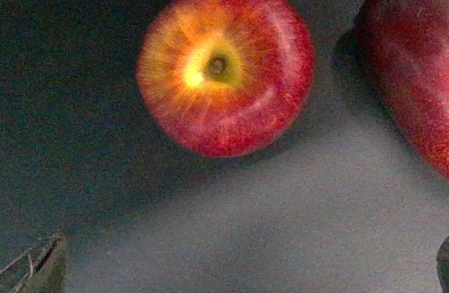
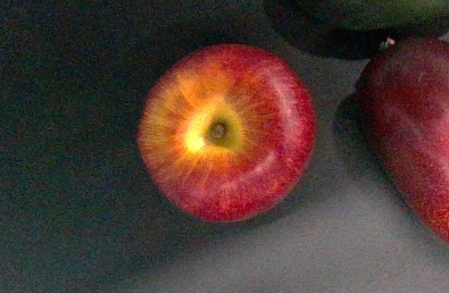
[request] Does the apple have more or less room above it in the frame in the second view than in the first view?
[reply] more
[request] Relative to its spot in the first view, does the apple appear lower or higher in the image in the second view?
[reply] lower
